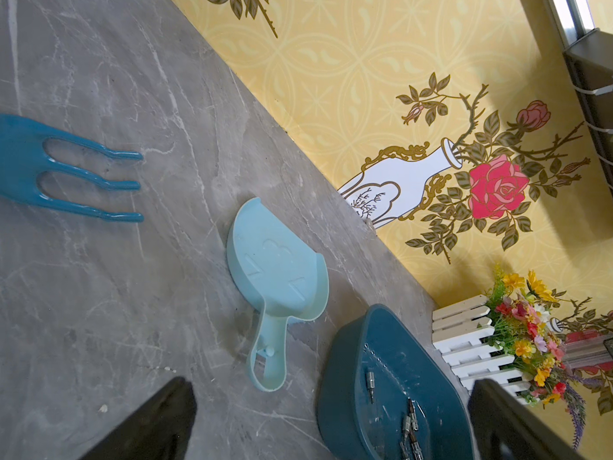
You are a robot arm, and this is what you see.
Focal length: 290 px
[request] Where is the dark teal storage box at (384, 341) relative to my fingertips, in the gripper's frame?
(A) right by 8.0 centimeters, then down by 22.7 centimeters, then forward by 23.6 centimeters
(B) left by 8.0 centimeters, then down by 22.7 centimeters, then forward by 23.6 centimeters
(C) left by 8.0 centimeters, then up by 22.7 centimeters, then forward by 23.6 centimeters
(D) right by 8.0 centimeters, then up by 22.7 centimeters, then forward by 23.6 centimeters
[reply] A
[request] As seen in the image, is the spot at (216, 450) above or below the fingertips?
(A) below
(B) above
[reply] A
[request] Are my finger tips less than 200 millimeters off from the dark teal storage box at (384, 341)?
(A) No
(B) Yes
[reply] A
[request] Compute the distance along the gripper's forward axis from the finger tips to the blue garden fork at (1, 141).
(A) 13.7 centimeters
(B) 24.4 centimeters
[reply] A
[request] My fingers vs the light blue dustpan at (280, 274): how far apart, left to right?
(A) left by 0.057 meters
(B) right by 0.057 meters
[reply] A
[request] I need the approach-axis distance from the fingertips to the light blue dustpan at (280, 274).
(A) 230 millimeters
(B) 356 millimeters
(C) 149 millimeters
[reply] A
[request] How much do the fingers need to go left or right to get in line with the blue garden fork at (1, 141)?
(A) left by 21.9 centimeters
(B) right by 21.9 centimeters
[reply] A
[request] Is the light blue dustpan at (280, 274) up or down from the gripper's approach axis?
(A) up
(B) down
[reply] B
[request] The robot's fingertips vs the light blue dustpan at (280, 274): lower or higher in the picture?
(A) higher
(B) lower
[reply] B
